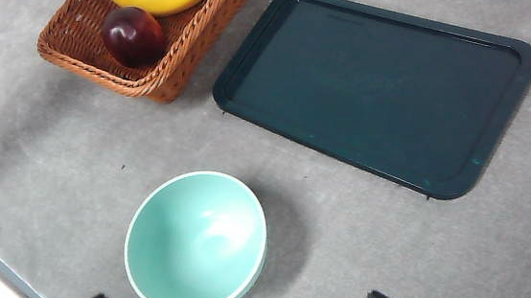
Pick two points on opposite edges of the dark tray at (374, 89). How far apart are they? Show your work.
Physical size ~ 27.0 cm
Edge pixels: (254, 26), (504, 131)
Size in the image = sqrt((504 - 254)**2 + (131 - 26)**2) = 271 px
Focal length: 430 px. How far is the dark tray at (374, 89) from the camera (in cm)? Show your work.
Depth = focal length * physical size / size in the image = 430 * 27.0 / 271 = 42.8 cm
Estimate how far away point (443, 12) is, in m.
0.418
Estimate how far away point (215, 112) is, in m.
0.455
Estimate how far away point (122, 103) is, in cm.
49.9
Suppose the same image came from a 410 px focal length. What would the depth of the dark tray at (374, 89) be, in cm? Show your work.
Depth = focal length * physical size / size in the image = 410 * 27.0 / 271 = 40.8 cm
